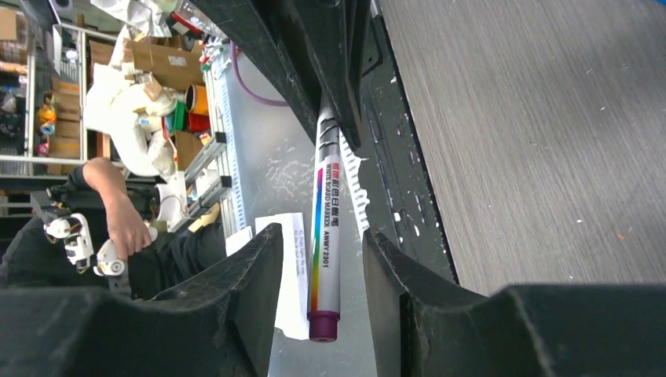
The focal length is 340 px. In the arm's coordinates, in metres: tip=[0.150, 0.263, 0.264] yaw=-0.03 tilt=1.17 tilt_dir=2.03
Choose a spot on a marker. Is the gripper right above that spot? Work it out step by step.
Marker: at (324, 261)
Spot straight below the gripper: (526, 225)
Error right in the image ≈ 0.019 m, ignoring height (the point only appears left of the landing spot because of the viewpoint)
Error up in the image ≈ -0.008 m
Image right, in the arm's axes = (cos(yaw), sin(yaw)) = (cos(-0.03), sin(-0.03)) = (1.000, -0.030)
Image up, in the arm's axes = (-sin(yaw), cos(yaw)) = (0.030, 1.000)
Move = error right · image right + error up · image up = 0.019 · (1.000, -0.030) + (-0.008) · (0.030, 1.000) = (0.019, -0.009) m
Target = tip + move = (0.150, 0.263) + (0.019, -0.009) = (0.169, 0.254) m
Distance to move = √(0.019² + (-0.009)²) = 0.021 m
Lined up (within 0.02 m)? 0.021 ≥ 0.02, so no
